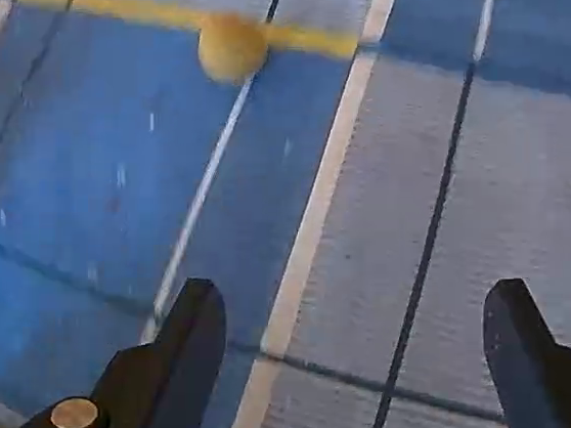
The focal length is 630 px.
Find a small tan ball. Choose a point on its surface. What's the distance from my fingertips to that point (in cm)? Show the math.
Where the fingertips would meet: at (358, 298), depth ~ 12.9 cm
Small tan ball: at (232, 49), depth ~ 21.5 cm
Ahead = object depth - fingertip depth = 21.5 - 12.9 = 8.6 cm
Right of the fingertips ~ -4.3 cm
Down from the fingertips ~ -6.3 cm
Distance = sqrt(ahead**2 + right**2 + down**2) = sqrt(8.6**2 + (-4.3)**2 + (-6.3)**2) = 11.5 cm
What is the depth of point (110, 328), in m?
0.18
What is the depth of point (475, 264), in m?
0.18
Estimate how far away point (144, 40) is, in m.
0.24
